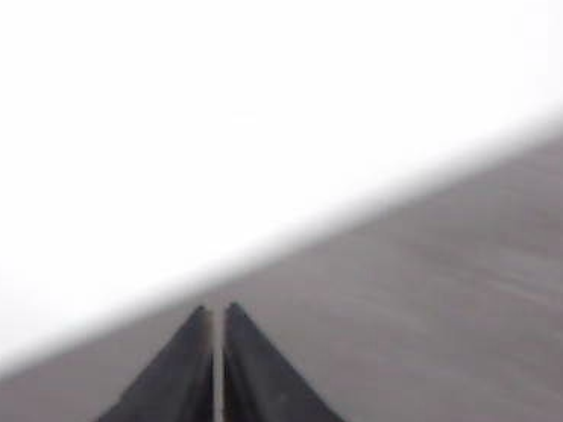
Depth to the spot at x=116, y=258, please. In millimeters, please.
762 mm
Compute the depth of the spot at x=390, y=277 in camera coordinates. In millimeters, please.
809 mm
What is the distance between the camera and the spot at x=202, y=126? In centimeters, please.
77.0 cm
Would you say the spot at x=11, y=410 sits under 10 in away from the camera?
No
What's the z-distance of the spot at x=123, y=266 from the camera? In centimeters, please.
77.0 cm
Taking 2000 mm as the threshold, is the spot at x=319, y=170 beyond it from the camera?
No
